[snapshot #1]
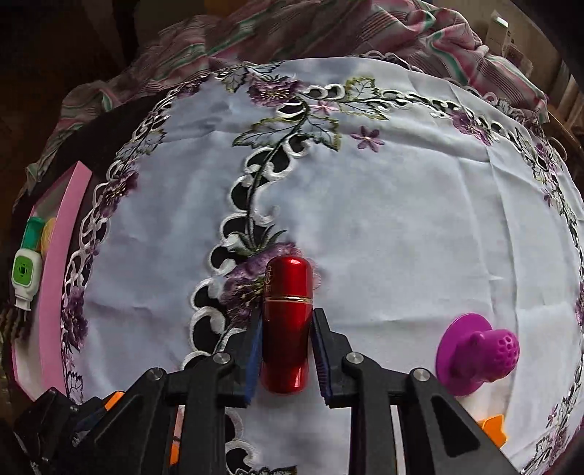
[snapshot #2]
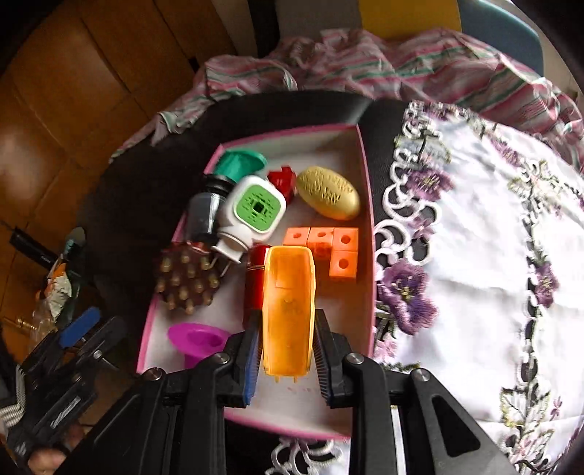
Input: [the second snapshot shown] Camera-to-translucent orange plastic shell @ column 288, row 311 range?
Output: ~4.2 inches
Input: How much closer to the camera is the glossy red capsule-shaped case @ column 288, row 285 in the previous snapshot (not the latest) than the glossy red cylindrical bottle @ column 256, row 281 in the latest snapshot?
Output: 2.5 inches
